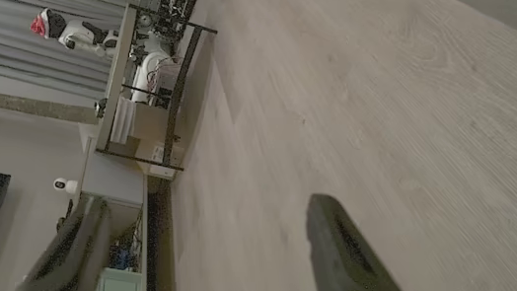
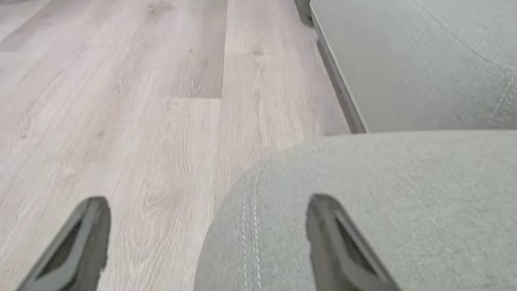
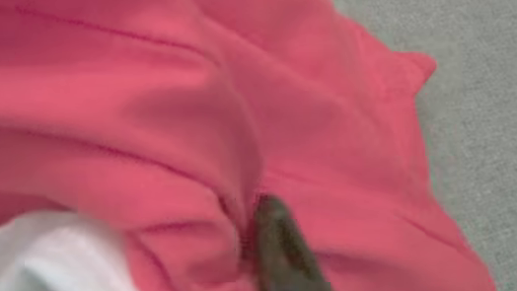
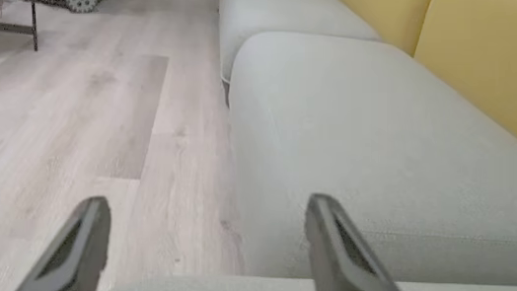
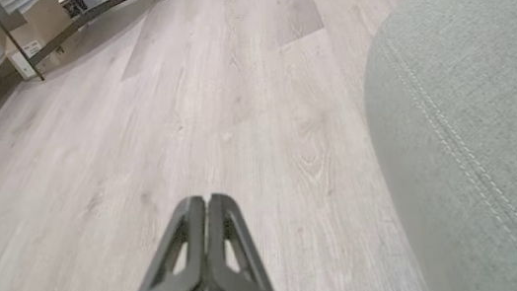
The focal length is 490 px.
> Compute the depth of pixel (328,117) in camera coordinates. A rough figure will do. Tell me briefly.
Roughly 1.0 m.
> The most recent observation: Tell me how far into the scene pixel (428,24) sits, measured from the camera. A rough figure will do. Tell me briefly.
Roughly 0.4 m from the viewpoint.
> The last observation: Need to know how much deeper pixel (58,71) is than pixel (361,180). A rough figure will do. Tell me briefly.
1.4 m farther.
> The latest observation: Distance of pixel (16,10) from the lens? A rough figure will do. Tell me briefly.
Roughly 2.2 m.
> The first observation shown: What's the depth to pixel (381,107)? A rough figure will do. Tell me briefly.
It's about 1.0 m away.
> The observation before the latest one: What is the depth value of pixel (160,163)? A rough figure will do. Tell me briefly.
It's about 1.5 m away.
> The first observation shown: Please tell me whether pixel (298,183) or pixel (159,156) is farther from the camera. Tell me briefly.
My answer is pixel (159,156).
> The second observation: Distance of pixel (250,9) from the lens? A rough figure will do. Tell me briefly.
1.9 m or so.
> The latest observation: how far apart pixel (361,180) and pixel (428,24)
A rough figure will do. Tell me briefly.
Close to 0.4 m.
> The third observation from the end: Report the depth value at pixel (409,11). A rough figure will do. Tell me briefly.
Approximately 0.3 m.
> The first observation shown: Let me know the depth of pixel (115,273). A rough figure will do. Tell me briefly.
Around 2.0 m.
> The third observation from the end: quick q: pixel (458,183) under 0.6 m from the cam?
Yes
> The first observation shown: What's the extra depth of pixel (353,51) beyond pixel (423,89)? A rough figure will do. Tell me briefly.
It's 0.3 m deeper.
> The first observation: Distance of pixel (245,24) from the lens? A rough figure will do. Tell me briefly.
That's 2.0 m.
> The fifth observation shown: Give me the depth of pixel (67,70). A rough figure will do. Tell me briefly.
That's 2.3 m.
